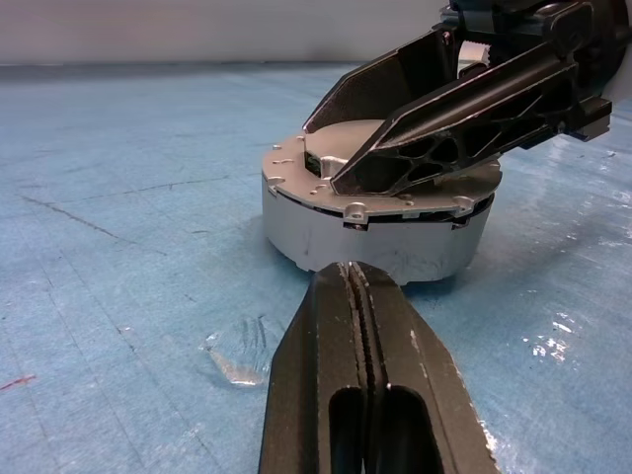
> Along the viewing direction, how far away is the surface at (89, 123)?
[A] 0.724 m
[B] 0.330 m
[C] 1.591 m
[B]
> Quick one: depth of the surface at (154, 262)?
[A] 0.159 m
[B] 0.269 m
[A]
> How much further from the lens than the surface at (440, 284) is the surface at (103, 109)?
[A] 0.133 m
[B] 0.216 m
[B]
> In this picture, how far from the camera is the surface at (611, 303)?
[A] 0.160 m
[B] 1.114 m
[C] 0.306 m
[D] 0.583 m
[A]
